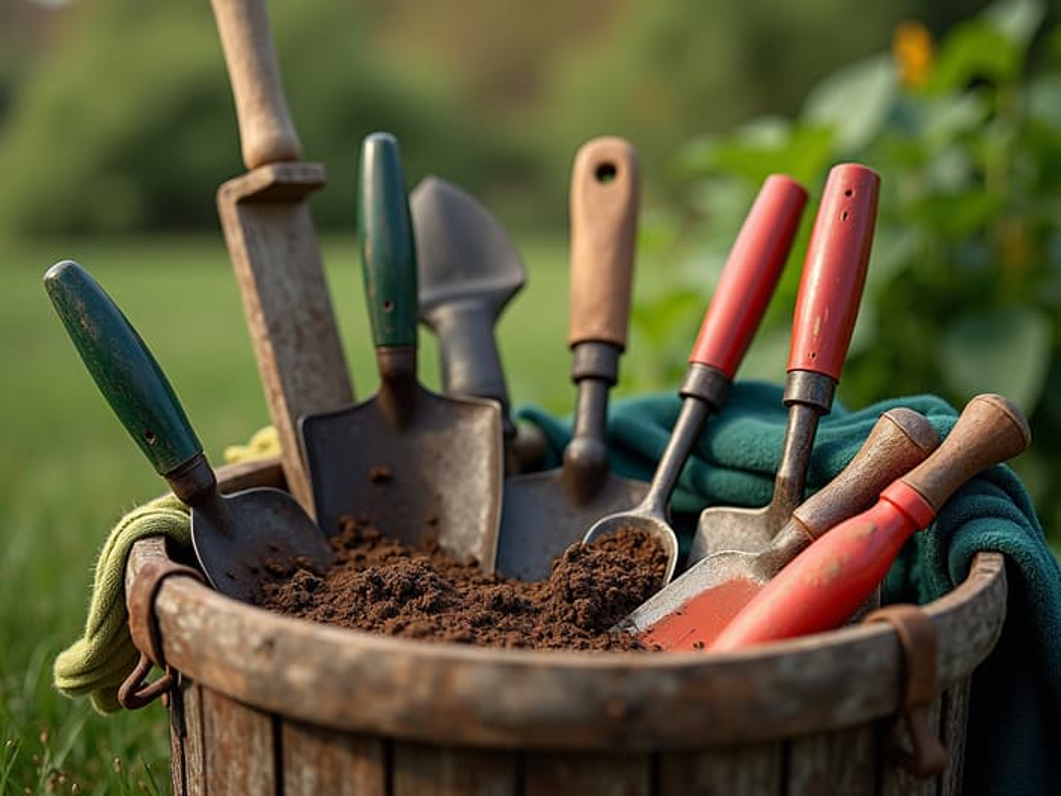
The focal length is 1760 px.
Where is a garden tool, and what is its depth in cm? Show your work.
Position in the image: (591, 370)
Endpoints: (543, 578), (621, 140)
Size in pixels = sqrt((621 - 543)^2 + (578 - 140)^2) = 445 px
True size ≈ 25.7 cm
Depth = focal length * true size / size in pixels = 1760 * 25.7 / 445 = 101.6 cm
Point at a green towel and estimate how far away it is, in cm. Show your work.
Position in the image: (920, 567)
Endpoints: (522, 409), (1060, 680)
Size in pixels = sqrt((1060 - 522)^2 + (680 - 409)^2) = 602 px
True size ≈ 29.1 cm
Depth = focal length * true size / size in pixels = 1760 * 29.1 / 602 = 85.1 cm
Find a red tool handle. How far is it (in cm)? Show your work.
Position in the image: (874, 534)
Endpoints: (709, 649), (1019, 410)
Size in pixels = sqrt((1019 - 709)^2 + (649 - 410)^2) = 391 px
True size ≈ 17.1 cm
Depth = focal length * true size / size in pixels = 1760 * 17.1 / 391 = 77.0 cm
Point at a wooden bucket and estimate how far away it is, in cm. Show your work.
Position in the image: (543, 703)
Endpoints: (175, 697), (965, 715)
Size in pixels = sqrt((965 - 175)^2 + (715 - 697)^2) = 790 px
True size ≈ 31.0 cm
Depth = focal length * true size / size in pixels = 1760 * 31.0 / 790 = 69.1 cm
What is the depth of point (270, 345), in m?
1.007
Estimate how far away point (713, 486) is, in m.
0.961
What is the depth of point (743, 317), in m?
0.958
